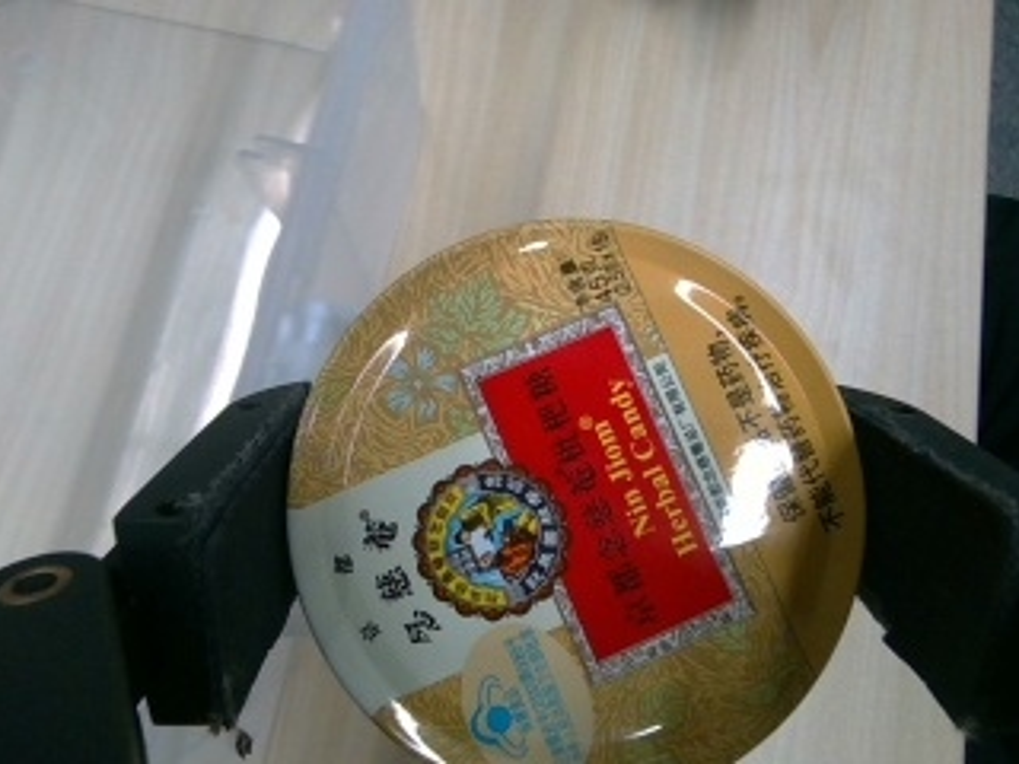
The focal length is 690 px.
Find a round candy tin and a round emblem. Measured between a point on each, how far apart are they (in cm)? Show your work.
Round candy tin: at (574, 517), depth: about 7.8 cm
Round emblem: at (491, 539), depth: about 7.8 cm
Gap across the image: about 1.0 cm
Depth gap = 7.8 - 7.8 = 0.0 cm
Total distance = sqrt(gap across the image^2 + depth gap^2) = sqrt(1.0^2 + 0.0^2) = 1.0 cm
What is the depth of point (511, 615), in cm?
7.8
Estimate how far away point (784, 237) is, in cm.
24.7
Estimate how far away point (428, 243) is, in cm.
24.3
